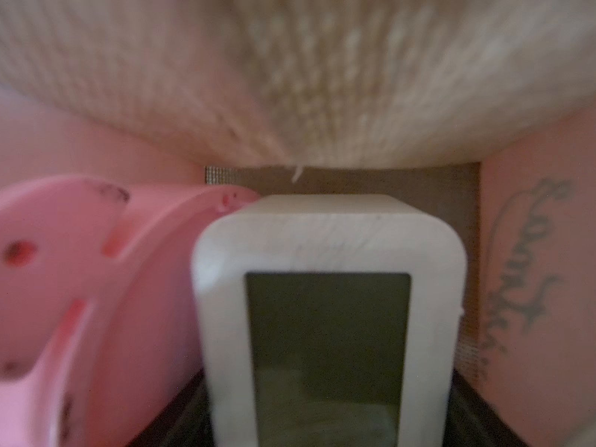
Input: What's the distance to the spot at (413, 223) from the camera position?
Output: 0.058 metres
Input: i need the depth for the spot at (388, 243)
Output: 0.060 metres
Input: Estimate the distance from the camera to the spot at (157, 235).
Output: 0.070 metres
